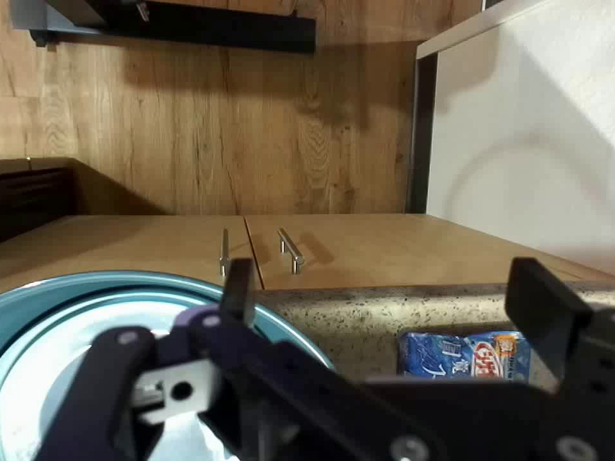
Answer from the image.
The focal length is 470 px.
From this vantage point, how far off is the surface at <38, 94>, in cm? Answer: 110.0 centimetres
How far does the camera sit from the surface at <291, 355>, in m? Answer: 0.095 metres
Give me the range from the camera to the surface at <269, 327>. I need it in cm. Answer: 27.5 centimetres
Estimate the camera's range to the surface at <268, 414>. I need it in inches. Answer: 3.6 inches
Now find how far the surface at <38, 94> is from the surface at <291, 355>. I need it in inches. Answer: 48.8 inches
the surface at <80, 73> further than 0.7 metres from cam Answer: Yes
